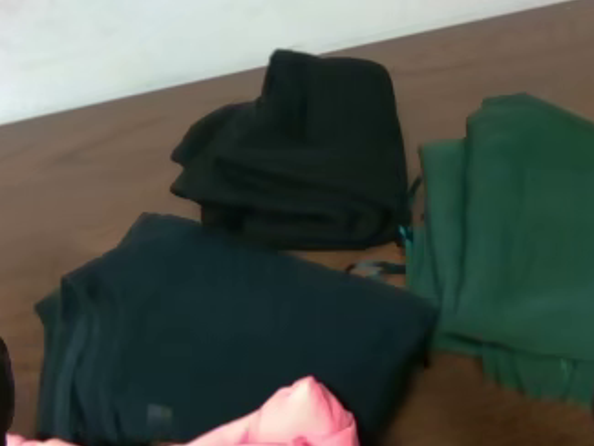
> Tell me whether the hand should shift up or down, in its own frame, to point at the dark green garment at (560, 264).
Down
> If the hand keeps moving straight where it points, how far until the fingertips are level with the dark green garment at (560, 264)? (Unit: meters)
0.151 m
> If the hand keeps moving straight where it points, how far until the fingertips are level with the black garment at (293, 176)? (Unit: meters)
0.239 m
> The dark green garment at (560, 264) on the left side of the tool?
No
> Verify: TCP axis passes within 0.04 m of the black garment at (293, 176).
No
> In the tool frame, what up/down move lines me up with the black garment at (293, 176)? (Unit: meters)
Down by 0.073 m
